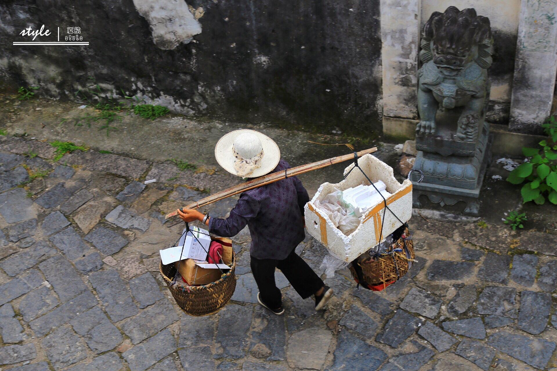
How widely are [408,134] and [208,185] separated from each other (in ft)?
7.04

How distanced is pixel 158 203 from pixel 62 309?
4.76 ft

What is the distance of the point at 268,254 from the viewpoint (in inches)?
155

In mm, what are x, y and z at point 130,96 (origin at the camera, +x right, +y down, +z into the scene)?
(-1834, -1103, 7008)

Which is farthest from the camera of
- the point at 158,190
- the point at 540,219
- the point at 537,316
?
the point at 158,190

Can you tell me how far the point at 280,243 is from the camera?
154 inches

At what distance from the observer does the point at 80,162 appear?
623 cm

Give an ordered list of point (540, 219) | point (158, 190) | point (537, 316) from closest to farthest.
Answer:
point (537, 316)
point (540, 219)
point (158, 190)

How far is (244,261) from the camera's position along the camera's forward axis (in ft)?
16.0

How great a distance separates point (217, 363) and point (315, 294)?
88cm

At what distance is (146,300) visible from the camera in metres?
4.59

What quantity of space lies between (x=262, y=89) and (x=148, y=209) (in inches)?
74.8

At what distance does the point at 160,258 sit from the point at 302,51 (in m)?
2.63

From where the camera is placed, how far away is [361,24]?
5547mm

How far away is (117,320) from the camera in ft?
14.6

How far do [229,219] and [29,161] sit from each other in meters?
3.53

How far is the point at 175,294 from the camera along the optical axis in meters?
3.93

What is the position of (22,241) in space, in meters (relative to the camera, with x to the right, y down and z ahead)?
(-2.37, 0.52, 5.23)

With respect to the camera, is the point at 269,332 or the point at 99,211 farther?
the point at 99,211

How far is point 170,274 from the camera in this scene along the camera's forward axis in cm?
405

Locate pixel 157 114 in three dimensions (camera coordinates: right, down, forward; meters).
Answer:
(-1.48, -0.86, 6.89)

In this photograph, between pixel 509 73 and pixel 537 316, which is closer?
pixel 537 316

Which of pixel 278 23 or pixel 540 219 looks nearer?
pixel 540 219
